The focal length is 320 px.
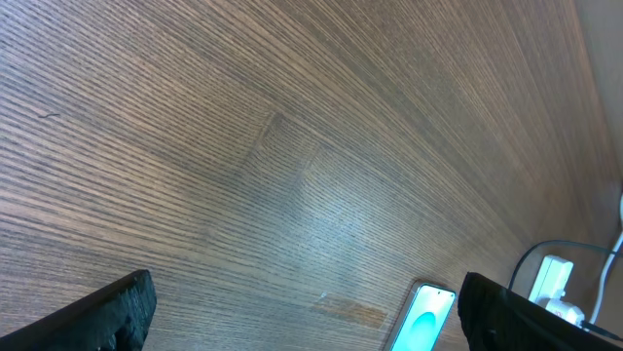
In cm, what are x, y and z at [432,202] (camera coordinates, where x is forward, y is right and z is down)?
(27.9, 10.7, 2.3)

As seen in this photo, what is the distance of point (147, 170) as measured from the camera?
14.8 cm

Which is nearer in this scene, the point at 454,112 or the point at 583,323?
the point at 454,112

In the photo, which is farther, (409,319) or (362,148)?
(409,319)

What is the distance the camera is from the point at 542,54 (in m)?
0.328

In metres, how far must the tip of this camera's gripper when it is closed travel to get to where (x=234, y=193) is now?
0.094

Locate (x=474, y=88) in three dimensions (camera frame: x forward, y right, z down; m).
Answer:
(0.276, 0.143, -0.077)

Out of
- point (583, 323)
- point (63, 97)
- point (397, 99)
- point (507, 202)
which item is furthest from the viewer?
point (583, 323)

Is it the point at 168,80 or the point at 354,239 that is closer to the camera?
the point at 168,80

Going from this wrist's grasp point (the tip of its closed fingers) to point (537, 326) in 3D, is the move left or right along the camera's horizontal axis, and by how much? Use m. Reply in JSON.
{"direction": "right", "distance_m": 0.048}

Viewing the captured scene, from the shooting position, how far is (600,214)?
1.893 feet

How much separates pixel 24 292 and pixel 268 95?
0.141 m

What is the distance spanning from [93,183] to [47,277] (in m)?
0.045

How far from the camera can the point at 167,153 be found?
0.498 ft

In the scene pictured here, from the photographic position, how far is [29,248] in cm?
13.0

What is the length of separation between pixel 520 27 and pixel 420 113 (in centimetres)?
15.3

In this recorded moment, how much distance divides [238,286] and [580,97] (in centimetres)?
48.1

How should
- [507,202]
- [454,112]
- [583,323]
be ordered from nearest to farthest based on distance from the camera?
[454,112] < [507,202] < [583,323]

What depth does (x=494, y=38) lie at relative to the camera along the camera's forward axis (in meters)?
0.276

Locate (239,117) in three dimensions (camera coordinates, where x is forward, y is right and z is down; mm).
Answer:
(167, -38, -31)

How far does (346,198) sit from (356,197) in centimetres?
1.0

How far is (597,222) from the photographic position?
57.8cm

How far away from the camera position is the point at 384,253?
259 millimetres

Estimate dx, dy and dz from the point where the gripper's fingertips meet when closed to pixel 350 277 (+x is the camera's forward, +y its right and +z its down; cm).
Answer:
(14.8, 3.1, 4.4)

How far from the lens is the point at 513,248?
399 mm

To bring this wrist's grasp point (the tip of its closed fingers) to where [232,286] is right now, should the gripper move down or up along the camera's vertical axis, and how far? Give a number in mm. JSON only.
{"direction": "down", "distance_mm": 31}

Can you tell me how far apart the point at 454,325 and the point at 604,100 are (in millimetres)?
395
